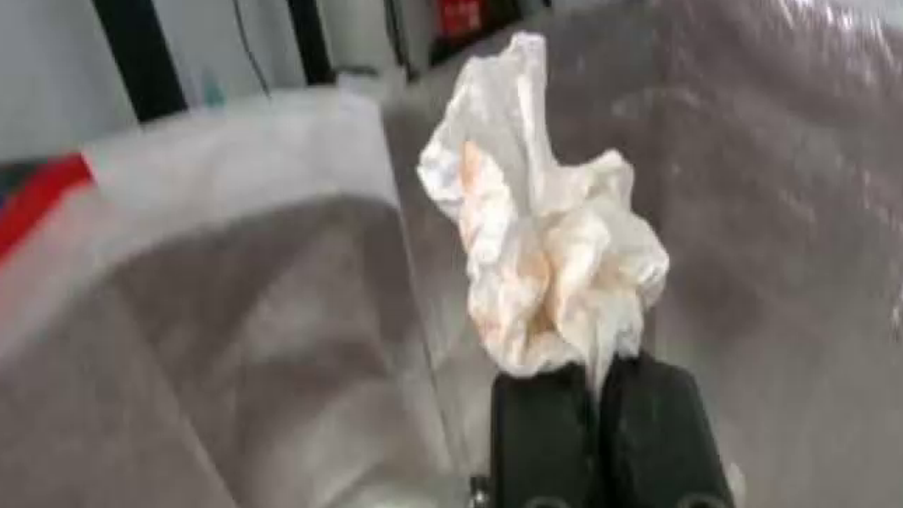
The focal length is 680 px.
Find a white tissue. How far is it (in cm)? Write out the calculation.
Pixel: (567, 267)
Edge pixels: (465, 249), (632, 182)
Span in the image = sqrt((632 - 465)**2 + (249 - 182)**2) = 180 px
Real span ~ 3.5 cm
Distance from the camera = focal length * real span / span in the image = 680 * 3.5 / 180 = 13.2 cm
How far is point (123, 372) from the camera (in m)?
0.215
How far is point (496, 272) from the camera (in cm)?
12.1
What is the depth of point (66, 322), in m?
0.198
